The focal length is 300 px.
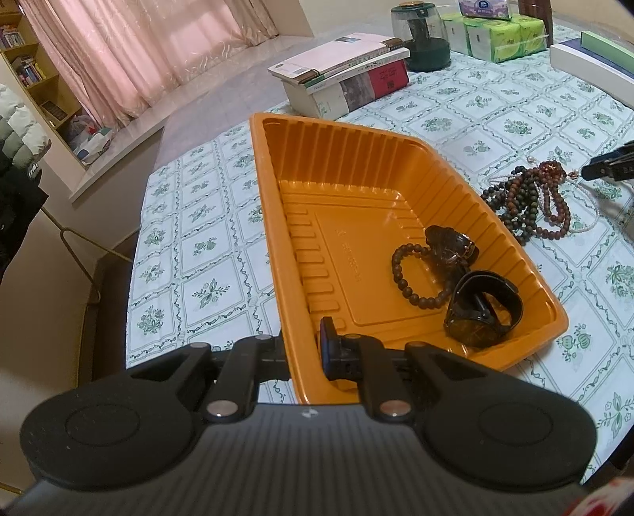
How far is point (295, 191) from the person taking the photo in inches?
11.19

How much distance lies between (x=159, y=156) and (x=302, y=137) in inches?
24.92

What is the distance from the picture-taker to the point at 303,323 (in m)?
0.12

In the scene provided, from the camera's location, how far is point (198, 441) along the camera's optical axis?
48 millimetres

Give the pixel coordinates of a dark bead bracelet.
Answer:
(412,278)

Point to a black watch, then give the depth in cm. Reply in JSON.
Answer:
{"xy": [482, 310], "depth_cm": 18.5}

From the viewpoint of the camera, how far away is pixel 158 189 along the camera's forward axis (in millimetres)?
572

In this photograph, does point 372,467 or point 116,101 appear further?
point 116,101

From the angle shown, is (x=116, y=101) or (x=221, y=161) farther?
(x=116, y=101)

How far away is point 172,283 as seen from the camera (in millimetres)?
373

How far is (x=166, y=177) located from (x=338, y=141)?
472 mm

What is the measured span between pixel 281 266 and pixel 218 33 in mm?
2073

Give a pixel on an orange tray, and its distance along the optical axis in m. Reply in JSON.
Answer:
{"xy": [274, 206], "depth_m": 0.162}

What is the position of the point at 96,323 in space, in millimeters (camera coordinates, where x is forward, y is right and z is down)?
(1166, -1076, 365)

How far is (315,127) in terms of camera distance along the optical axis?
0.27 meters

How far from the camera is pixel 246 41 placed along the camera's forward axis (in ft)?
5.19

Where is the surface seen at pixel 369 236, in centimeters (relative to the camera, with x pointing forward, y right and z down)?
(26.3, 5.4, -1.3)

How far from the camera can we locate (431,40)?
1.585 feet

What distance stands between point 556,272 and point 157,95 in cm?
214.3

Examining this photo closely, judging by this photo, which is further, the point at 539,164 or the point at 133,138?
the point at 133,138
